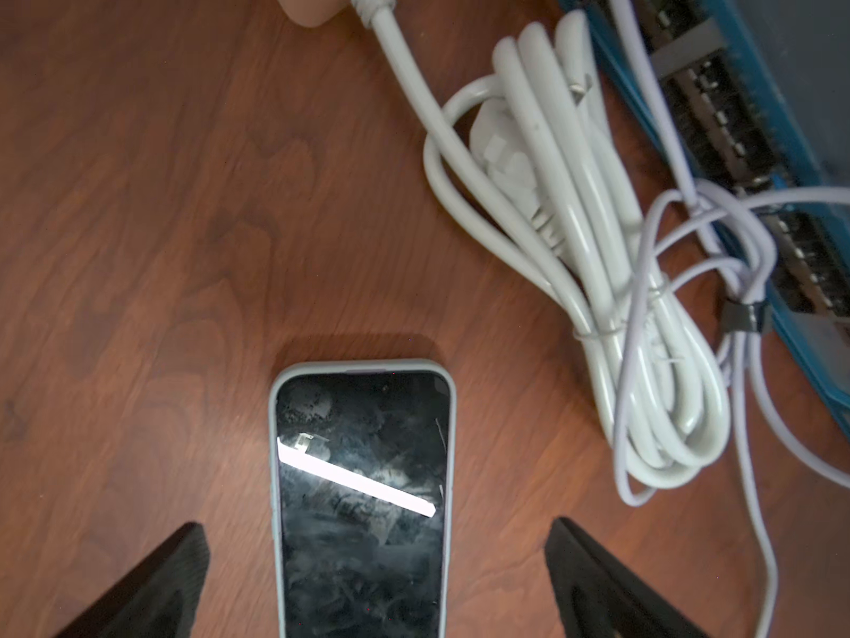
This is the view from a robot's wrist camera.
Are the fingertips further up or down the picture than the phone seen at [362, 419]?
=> down
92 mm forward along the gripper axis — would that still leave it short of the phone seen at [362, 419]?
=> no
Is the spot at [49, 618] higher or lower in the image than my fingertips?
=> lower
